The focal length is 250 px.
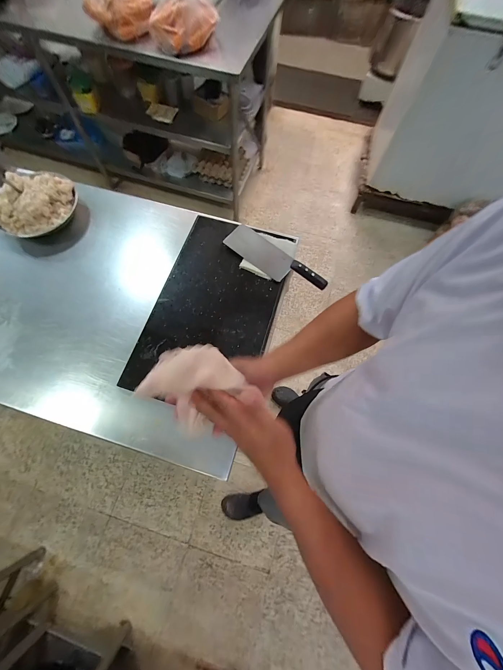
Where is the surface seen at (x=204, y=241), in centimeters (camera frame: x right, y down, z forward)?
(-13.9, -27.6, 74.9)

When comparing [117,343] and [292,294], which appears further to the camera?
[292,294]

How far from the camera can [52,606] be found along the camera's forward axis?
107.6 centimetres

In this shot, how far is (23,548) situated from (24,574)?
0.358 ft

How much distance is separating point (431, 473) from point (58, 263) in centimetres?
97.2

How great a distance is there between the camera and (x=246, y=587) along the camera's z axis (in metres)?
1.152

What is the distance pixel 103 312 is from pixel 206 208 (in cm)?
165.3

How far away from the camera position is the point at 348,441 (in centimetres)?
31.0

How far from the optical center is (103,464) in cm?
132.4

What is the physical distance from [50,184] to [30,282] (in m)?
0.291

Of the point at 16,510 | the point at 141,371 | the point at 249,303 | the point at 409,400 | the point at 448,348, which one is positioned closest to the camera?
the point at 448,348

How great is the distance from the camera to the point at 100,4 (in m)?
1.034

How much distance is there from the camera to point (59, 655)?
2.885 feet

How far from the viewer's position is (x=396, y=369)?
0.841 ft

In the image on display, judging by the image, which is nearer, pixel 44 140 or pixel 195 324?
pixel 195 324

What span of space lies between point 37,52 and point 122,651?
297.2 centimetres

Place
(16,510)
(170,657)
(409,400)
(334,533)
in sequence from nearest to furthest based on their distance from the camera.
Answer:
(409,400)
(334,533)
(170,657)
(16,510)

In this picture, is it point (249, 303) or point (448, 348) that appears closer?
point (448, 348)

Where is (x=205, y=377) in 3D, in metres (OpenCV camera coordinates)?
(-0.061, 0.056, 0.327)

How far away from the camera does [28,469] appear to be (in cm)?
129.0

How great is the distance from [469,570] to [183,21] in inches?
72.67

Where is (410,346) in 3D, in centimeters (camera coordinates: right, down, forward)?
(15.1, 1.1, 24.3)

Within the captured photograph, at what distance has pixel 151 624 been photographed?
1078 millimetres
